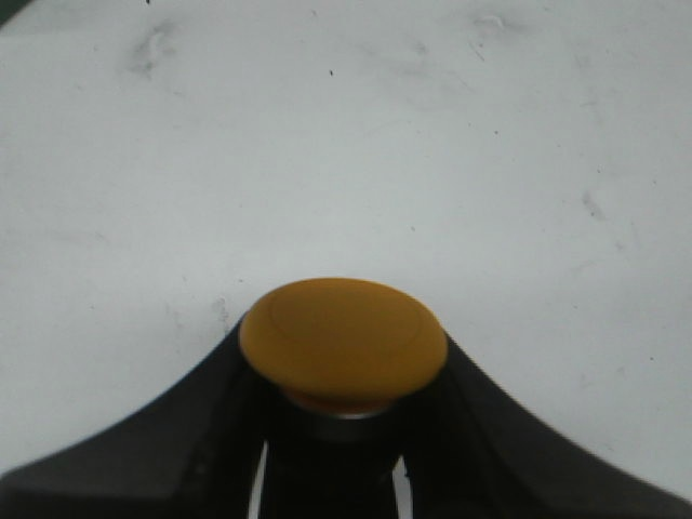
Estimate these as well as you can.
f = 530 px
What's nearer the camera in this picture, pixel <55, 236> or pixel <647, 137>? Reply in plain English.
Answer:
Pixel <55, 236>, by the look of it.
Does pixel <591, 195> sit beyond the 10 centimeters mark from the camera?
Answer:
Yes
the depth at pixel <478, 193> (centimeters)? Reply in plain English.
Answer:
About 25.9 centimeters from the camera.
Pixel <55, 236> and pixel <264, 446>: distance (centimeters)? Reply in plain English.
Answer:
Looks like 17.2 centimeters.
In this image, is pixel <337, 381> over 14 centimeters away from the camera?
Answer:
No
